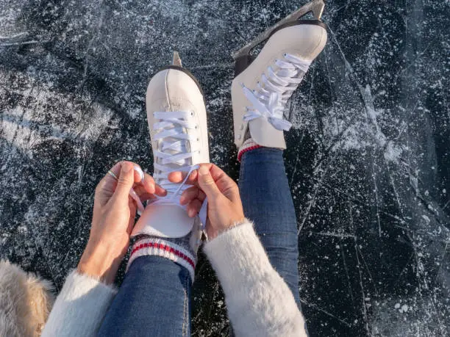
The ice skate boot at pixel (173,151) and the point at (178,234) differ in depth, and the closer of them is the point at (178,234).
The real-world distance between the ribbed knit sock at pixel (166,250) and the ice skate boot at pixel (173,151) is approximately 159 millimeters.
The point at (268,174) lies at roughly 587 millimeters from the camera.
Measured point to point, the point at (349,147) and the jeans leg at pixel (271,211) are 208 millimeters apart.
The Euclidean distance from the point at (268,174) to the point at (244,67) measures 192 millimeters.
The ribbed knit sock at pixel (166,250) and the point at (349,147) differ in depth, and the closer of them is the ribbed knit sock at pixel (166,250).
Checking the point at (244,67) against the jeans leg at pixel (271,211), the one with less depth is the jeans leg at pixel (271,211).
